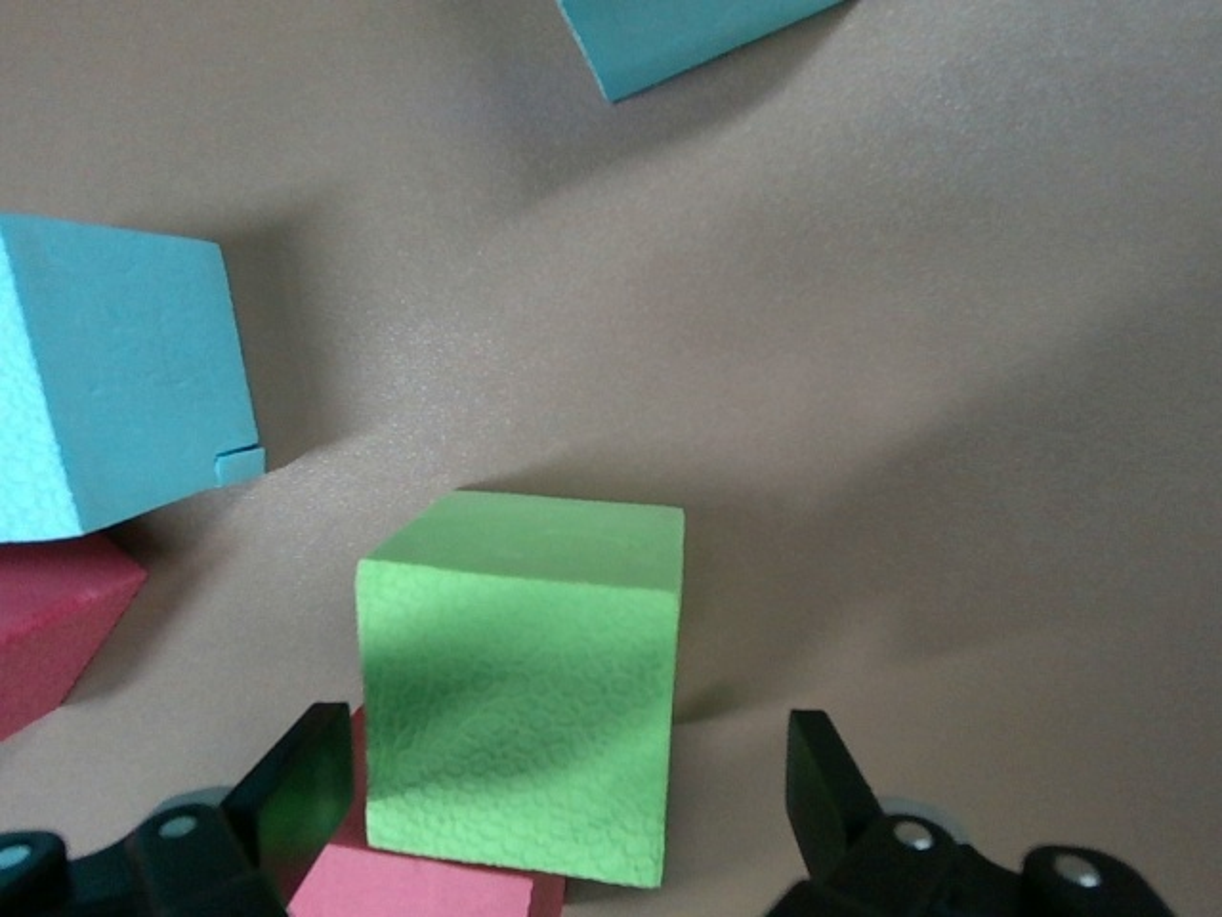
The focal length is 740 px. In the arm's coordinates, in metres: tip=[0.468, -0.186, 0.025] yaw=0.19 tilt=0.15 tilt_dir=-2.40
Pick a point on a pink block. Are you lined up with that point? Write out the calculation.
Pink block: pixel (65, 591)
Spot straight below the gripper: (570, 746)
Gap right in the image ≈ -0.131 m
Gap up in the image ≈ 0.030 m
Image right, in the arm's axes = (cos(yaw), sin(yaw)) = (cos(0.19), sin(0.19)) = (0.982, 0.189)
Image up, in the arm's axes = (-sin(yaw), cos(yaw)) = (-0.189, 0.982)
Move = gap right × image right + gap up × image up = -0.131 × (0.982, 0.189) + 0.030 × (-0.189, 0.982) = (-0.134, 0.005) m
Target = tip + move = (0.468, -0.186) + (-0.134, 0.005) = (0.334, -0.181) m
Distance to move = √((-0.134)² + 0.005²) = 0.134 m
Lined up (within 0.02 m)? 0.134 ≥ 0.02, so no
